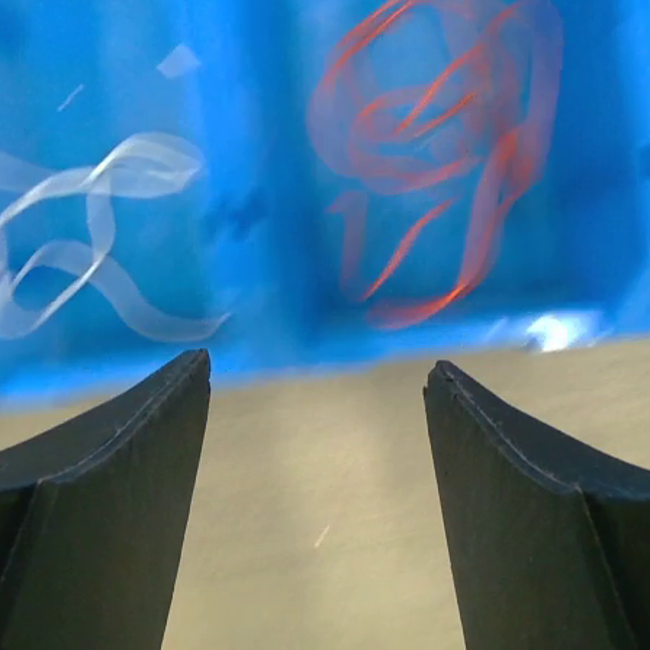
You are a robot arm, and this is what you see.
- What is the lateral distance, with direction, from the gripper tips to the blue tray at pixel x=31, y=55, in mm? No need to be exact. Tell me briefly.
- 165 mm to the left, approximately.
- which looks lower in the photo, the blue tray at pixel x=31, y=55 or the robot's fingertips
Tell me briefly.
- In the photo, the robot's fingertips appear lower than the blue tray at pixel x=31, y=55.
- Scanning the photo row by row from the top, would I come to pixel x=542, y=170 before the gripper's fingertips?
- Yes.
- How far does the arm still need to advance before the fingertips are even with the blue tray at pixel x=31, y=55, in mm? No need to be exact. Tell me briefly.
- Estimated 228 mm.
